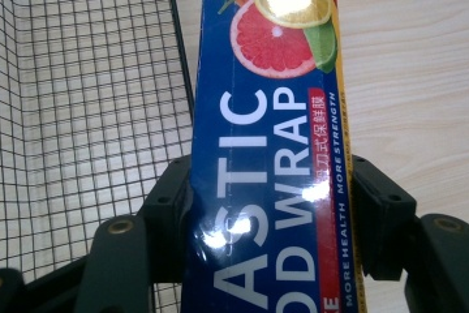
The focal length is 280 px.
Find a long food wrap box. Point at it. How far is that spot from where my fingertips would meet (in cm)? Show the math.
Where the fingertips would meet: pixel (265, 172), depth: about 11.2 cm
Long food wrap box: pixel (272, 264), depth: about 7.5 cm
Forward = object depth - fingertip depth = 7.5 - 11.2 = -3.7 cm
Right of the fingertips: about -0.2 cm
Down from the fingertips: about 2.2 cm
Total distance = sqrt(forward^2 + right^2 + down^2) = sqrt((-3.7)^2 + (-0.2)^2 + 2.2^2) = 4.3 cm
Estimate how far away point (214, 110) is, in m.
0.090
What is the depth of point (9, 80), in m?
0.242
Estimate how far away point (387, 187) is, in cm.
7.6
